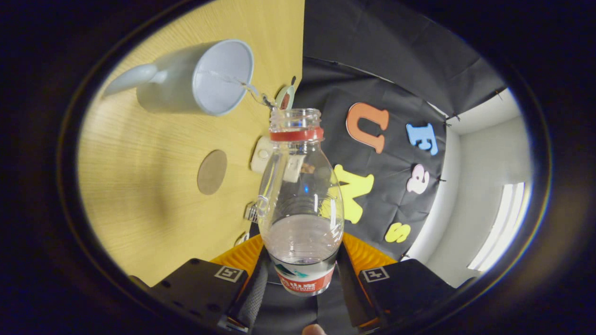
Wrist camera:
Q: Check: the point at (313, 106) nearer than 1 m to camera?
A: Yes
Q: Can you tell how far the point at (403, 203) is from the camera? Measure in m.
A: 0.938 m
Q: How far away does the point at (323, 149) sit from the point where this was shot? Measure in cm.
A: 83.8 cm
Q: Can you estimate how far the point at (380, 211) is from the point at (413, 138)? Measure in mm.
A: 683 mm
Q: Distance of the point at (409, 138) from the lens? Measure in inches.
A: 36.5 in
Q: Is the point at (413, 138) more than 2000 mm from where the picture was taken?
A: No
